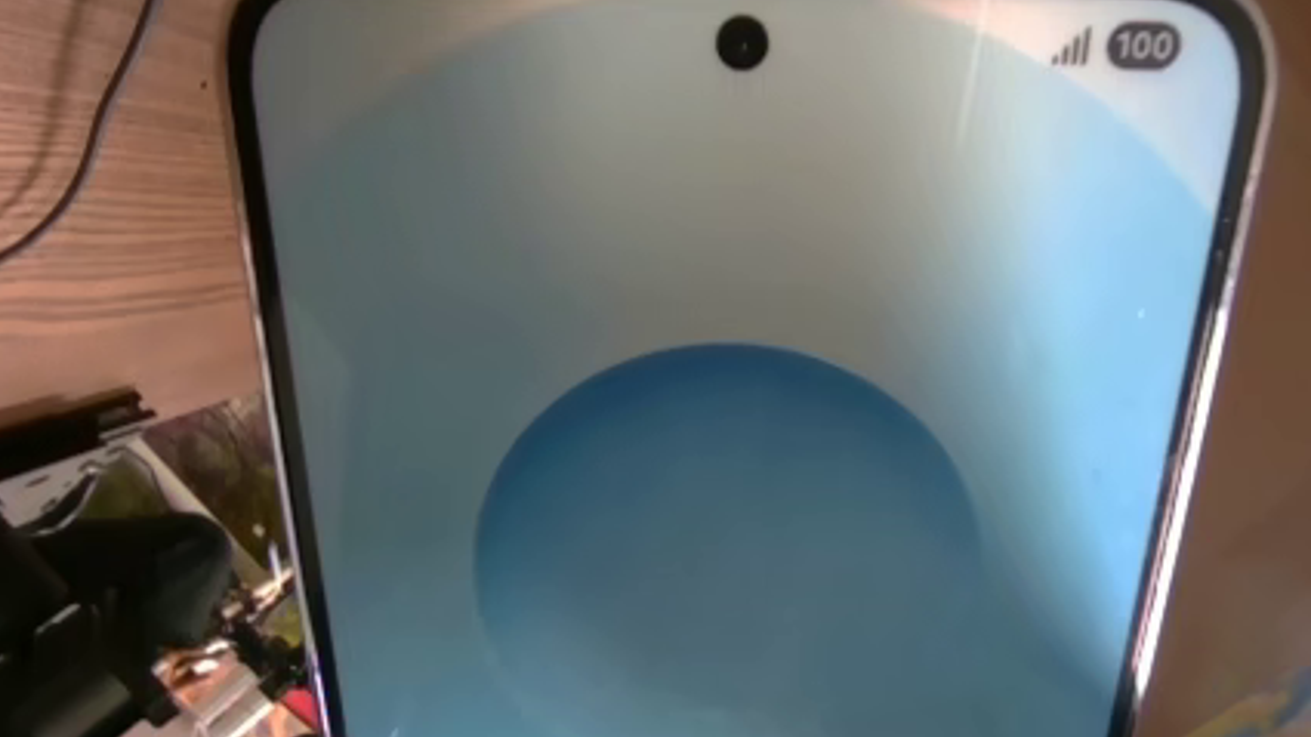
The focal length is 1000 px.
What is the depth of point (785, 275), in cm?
7.2
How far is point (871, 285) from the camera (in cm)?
7.3
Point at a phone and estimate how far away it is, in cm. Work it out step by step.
Location: (741, 232)
Edges: (285, 470), (1189, 470)
Apparent size = 1189 − 285 = 904 px
Physical size ≈ 7.1 cm
Distance from the camera = focal length × physical size ÷ apparent size = 1000 × 7.1 ÷ 904 = 7.9 cm
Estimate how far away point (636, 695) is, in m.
0.09
